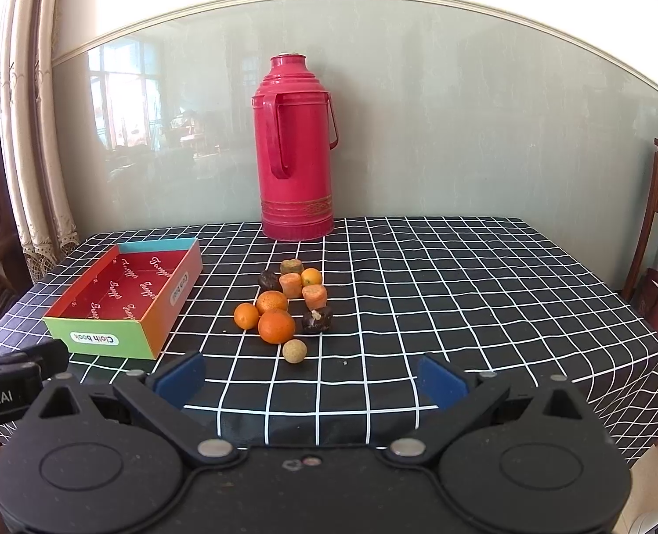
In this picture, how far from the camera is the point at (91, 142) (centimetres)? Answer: approximately 63.4cm
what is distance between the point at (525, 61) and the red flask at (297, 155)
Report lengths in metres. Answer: approximately 0.619m
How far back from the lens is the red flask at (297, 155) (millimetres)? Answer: approximately 543mm
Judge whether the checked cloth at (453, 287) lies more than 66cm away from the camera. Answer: no
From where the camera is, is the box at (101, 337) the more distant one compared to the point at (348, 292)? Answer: no
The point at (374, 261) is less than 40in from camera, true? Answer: yes
